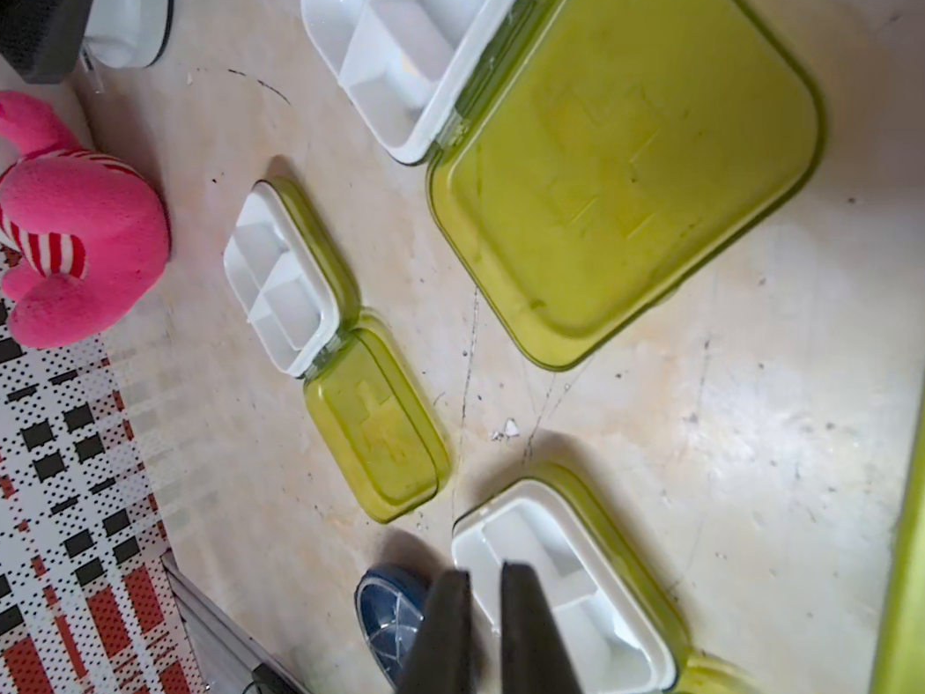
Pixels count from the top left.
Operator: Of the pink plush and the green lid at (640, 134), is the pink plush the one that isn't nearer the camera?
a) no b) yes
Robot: b)
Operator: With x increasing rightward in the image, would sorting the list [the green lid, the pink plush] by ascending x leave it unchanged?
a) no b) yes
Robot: a)
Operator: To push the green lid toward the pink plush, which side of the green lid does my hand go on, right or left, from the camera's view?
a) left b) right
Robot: b)
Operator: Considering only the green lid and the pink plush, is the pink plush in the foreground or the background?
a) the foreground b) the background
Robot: b)
